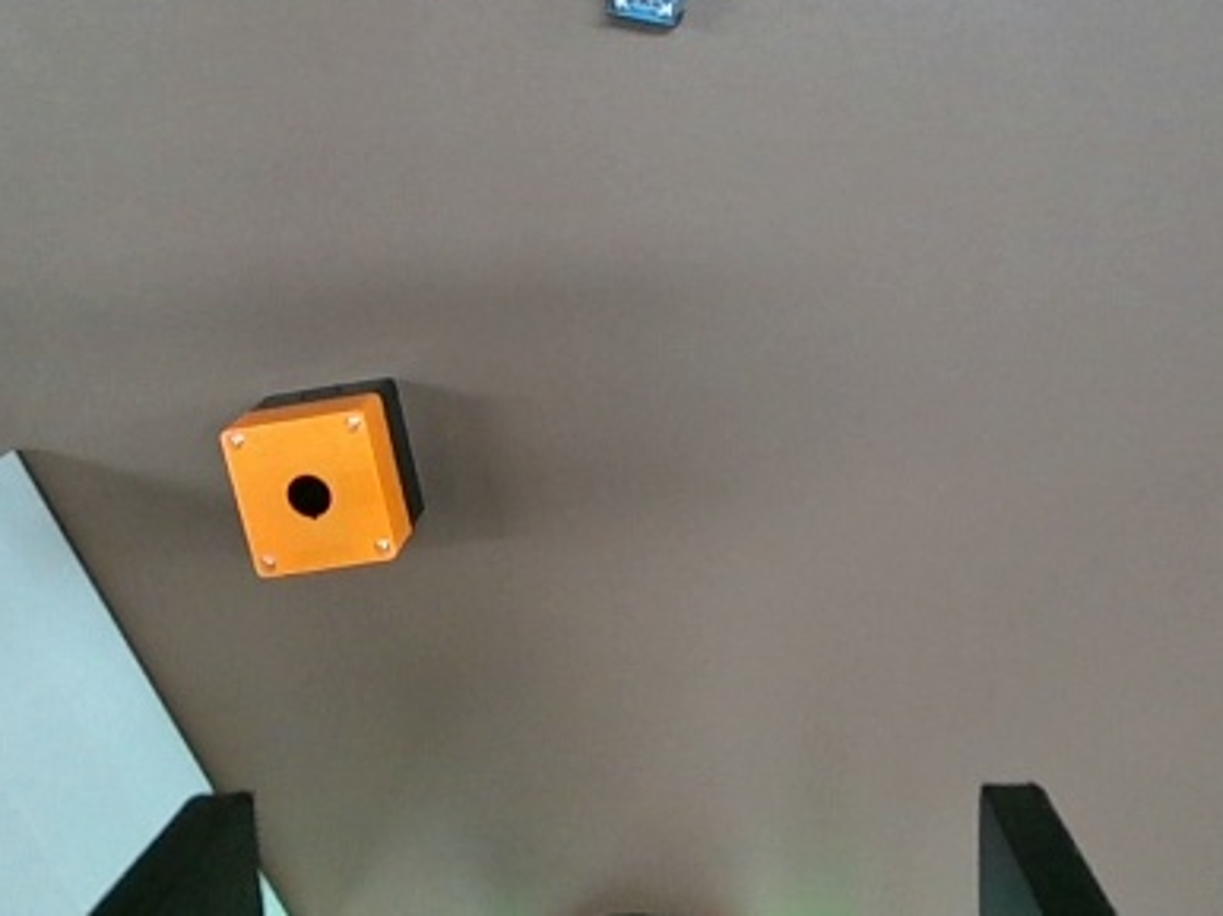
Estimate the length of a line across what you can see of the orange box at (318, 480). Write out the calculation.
Physical size: about 8.6 cm
Edge pixels: (234, 500), (411, 460)
Size in pixels = sqrt((411 - 234)^2 + (500 - 460)^2) = 181 px
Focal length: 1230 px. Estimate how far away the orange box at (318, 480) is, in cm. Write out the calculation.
Distance = focal length * physical size / size in pixels = 1230 * 8.6 / 181 = 58.4 cm
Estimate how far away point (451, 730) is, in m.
0.70
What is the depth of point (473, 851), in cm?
72.3
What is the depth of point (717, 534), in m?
0.67
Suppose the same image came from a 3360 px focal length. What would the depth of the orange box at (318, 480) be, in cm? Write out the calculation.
Distance = focal length * physical size / size in pixels = 3360 * 8.6 / 181 = 159.6 cm
